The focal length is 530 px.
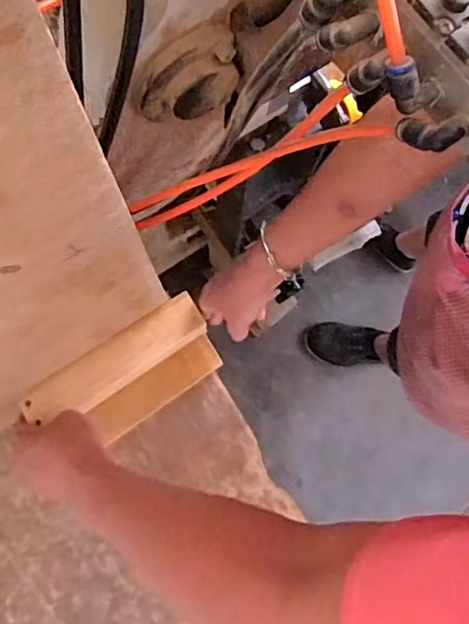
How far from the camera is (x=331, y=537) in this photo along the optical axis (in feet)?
1.197

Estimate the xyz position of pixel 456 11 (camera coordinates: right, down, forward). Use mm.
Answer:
(93, -125, 185)

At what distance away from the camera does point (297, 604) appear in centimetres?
33.0

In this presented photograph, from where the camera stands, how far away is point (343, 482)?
1.237m

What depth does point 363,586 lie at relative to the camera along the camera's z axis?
11.56 inches

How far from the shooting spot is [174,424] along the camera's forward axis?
69.9 cm

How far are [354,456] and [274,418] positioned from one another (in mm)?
189

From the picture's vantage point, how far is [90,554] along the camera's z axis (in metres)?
0.681

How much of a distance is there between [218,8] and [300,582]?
0.321m

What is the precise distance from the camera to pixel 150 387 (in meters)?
0.650

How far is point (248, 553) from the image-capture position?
1.204ft

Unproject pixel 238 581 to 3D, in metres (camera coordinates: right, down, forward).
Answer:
(0.008, 0.142, 0.359)

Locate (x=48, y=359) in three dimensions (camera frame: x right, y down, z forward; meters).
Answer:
(-0.166, 0.028, 0.545)

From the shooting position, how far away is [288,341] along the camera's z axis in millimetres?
1305

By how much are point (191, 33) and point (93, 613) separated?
0.614 meters

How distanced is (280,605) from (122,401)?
346 mm
